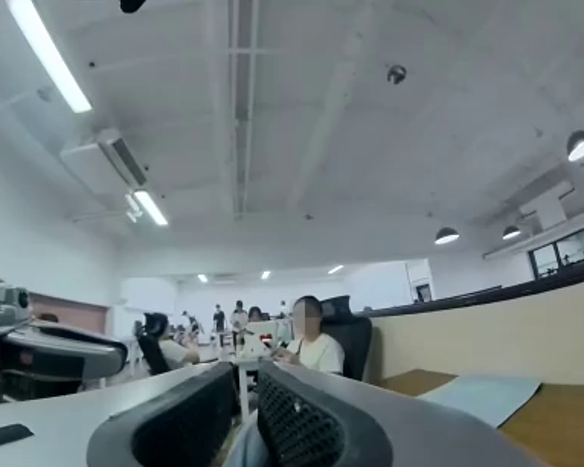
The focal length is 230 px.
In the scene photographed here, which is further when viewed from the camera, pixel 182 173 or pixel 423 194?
pixel 423 194

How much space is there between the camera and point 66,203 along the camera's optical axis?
101.91 inches

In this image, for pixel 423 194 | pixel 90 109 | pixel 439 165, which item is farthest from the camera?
pixel 423 194

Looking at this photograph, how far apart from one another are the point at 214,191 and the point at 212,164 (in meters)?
0.69

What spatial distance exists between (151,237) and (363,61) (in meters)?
4.65

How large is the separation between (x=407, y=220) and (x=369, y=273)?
4.784 ft

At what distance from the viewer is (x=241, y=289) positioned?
4624mm

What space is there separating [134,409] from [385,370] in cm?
135.2

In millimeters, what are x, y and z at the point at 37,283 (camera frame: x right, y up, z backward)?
(-3353, -626, -1865)

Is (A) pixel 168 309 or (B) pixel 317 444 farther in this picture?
(A) pixel 168 309

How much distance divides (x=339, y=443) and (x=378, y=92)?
3.32 m

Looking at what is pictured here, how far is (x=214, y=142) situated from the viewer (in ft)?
9.21

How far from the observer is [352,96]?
2680mm

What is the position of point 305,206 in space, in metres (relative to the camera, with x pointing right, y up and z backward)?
(0.291, 0.554, -4.851)

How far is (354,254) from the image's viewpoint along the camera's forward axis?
4.70m

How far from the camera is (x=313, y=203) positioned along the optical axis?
189.47 inches

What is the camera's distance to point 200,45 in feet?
5.42

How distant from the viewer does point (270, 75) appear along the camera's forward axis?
222.9 centimetres

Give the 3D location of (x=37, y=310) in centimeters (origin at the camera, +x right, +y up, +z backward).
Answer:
(-334.1, -100.9, -179.9)

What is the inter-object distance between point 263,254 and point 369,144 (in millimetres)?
2679

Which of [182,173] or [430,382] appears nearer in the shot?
[430,382]

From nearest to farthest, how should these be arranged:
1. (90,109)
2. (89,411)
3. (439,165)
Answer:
(89,411), (90,109), (439,165)

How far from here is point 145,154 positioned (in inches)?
103.48
